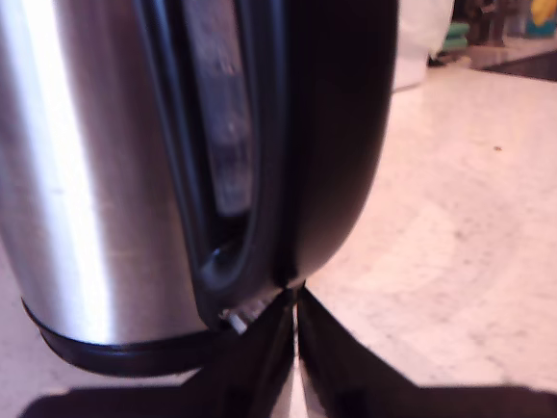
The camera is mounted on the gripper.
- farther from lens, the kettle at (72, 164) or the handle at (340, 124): kettle
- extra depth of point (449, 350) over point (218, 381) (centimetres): 11
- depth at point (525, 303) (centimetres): 22
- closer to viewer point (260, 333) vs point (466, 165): point (260, 333)
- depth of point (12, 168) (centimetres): 15
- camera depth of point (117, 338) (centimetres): 18
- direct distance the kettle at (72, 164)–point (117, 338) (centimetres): 8
